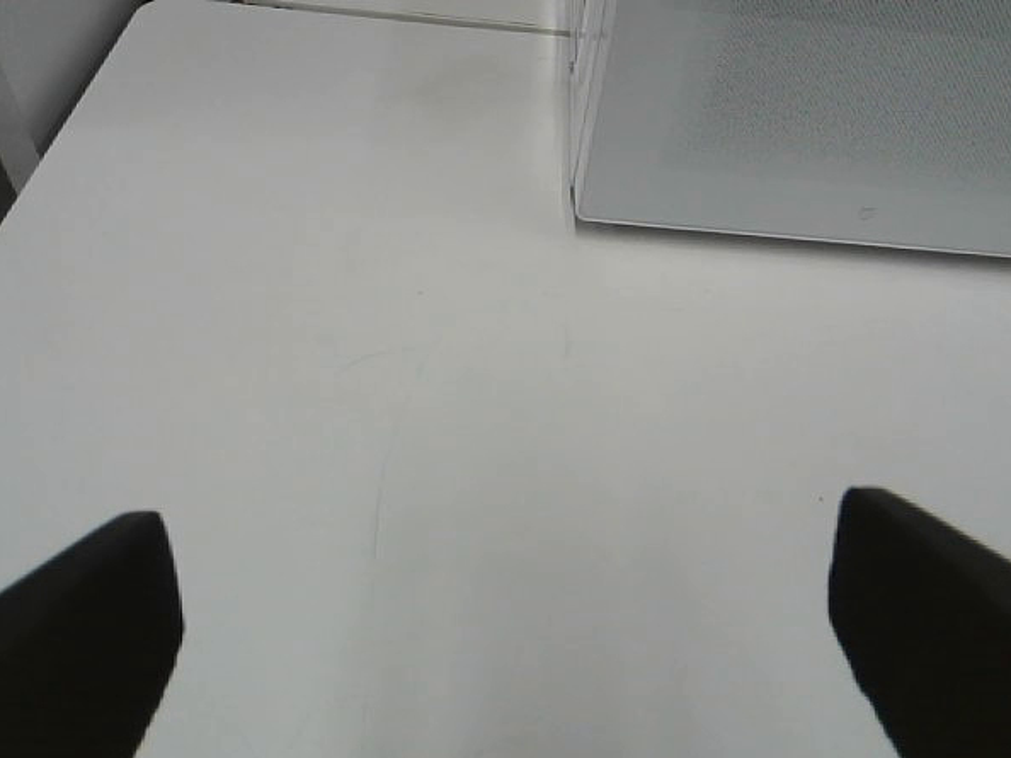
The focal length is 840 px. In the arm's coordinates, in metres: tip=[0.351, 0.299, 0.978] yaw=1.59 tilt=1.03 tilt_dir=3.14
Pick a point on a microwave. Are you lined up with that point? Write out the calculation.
Microwave: at (817, 120)
Where the gripper would land, going straight down: below the image
Offset right in the image: about 0.184 m
Offset up in the image: about 0.352 m
Image right, in the arm's axes = (cos(yaw), sin(yaw)) = (cos(1.59), sin(1.59)) = (-0.019, 1.000)
Image up, in the arm's axes = (-sin(yaw), cos(yaw)) = (-1.000, -0.019)
Move = offset right * image right + offset up * image up = 0.184 * (-0.019, 1.000) + 0.352 * (-1.000, -0.019) = (-0.355, 0.177) m
New position = tip + move = (0.351, 0.299) + (-0.355, 0.177) = (-0.004, 0.476) m
Length of the move = sqrt((-0.355)^2 + 0.177^2) = 0.397 m
Lined up (within 0.02 m)? 0.397 >= 0.02, so no
